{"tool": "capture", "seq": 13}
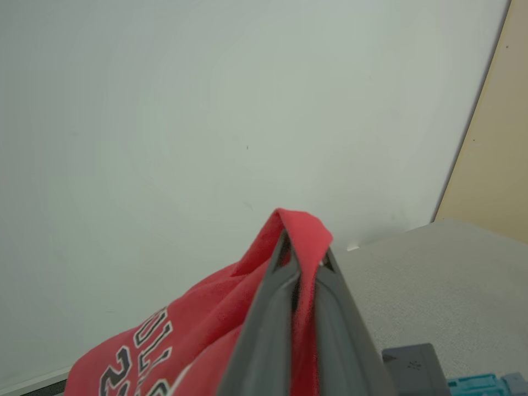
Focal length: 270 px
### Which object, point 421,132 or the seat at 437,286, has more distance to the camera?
point 421,132

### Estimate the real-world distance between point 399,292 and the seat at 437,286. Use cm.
12.0

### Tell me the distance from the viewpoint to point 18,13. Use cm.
43.0

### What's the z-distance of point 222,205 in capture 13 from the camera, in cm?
73.2

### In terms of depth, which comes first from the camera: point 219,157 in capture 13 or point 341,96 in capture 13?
point 219,157 in capture 13

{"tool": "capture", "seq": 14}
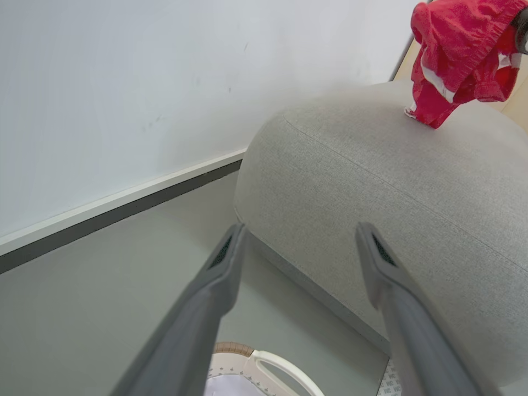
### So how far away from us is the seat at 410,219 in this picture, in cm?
33.7

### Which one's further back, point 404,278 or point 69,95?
point 69,95

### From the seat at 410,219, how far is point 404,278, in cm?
30.7

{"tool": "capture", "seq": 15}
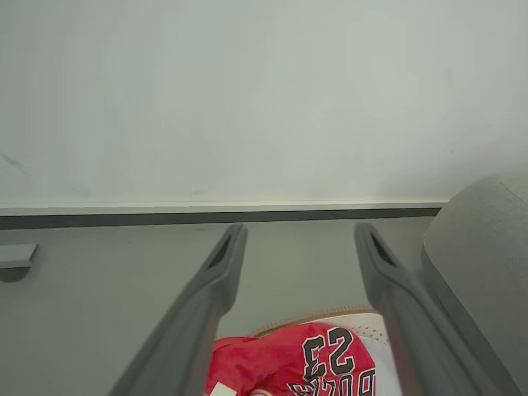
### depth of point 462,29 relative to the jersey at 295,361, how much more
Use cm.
11.7

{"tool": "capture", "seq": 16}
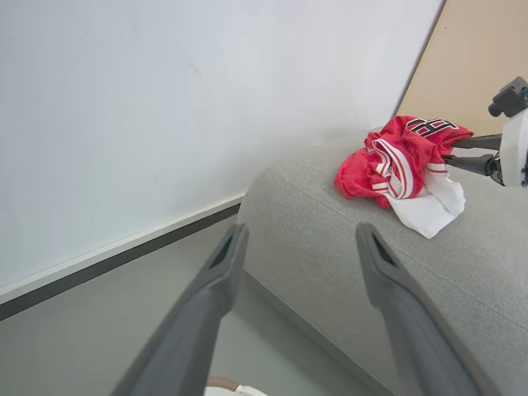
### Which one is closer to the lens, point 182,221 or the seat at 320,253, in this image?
seat at 320,253

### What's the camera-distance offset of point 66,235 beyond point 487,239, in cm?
14.8

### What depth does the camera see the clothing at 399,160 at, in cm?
39.9

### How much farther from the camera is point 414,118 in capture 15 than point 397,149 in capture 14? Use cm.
23.0

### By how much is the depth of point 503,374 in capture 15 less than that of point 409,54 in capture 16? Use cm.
90.5

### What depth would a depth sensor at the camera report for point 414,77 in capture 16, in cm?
139.6

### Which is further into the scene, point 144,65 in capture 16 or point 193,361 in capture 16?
point 144,65 in capture 16

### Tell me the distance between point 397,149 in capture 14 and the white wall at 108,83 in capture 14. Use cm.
45.7

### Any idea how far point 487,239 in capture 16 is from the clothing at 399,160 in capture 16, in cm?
19.0

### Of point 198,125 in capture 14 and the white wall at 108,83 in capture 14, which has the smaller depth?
white wall at 108,83 in capture 14

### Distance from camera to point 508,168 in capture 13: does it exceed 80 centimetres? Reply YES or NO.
YES.

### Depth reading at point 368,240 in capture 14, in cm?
9.0

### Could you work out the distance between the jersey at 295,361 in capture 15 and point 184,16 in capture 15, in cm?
57.2

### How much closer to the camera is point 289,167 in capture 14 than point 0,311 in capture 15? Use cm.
9.3

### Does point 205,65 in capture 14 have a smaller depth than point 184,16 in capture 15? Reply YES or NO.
NO.

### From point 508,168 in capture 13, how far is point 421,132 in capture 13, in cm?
51.4

